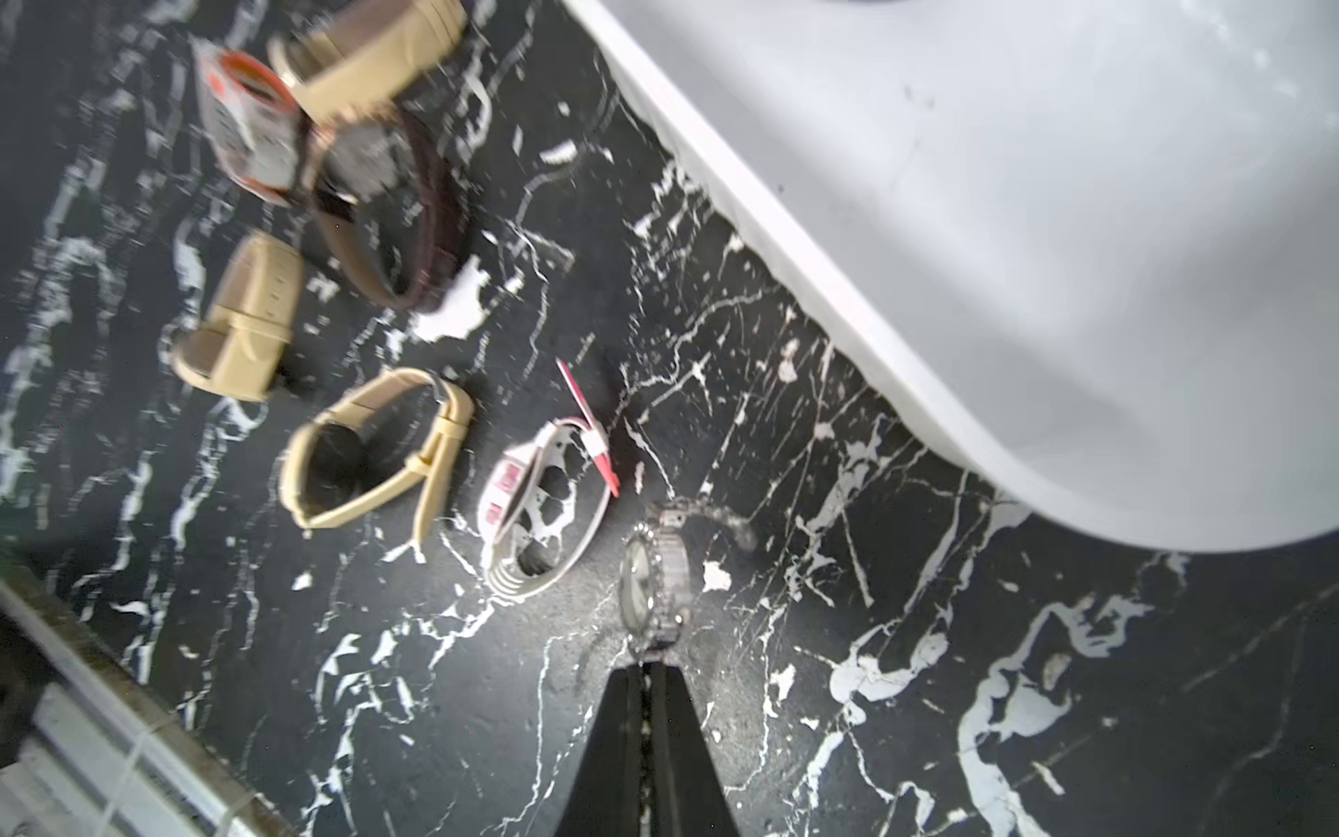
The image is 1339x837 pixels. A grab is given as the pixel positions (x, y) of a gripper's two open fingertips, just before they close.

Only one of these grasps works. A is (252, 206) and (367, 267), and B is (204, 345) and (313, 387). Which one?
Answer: B

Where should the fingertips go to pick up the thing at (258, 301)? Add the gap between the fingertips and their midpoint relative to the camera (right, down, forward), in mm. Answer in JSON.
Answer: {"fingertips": [[215, 289], [330, 349]], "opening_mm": 69, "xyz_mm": [-167, -43, 206]}

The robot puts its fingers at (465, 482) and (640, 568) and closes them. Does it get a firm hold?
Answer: Yes

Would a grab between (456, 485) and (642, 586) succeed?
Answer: Yes

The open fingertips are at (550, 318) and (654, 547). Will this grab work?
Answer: Yes

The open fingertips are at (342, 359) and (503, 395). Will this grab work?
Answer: No

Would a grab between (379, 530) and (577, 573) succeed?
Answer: No

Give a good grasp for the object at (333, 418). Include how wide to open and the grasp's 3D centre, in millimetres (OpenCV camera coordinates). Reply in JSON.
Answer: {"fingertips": [[398, 540], [402, 343]], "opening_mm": 74, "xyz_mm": [-102, 7, 189]}

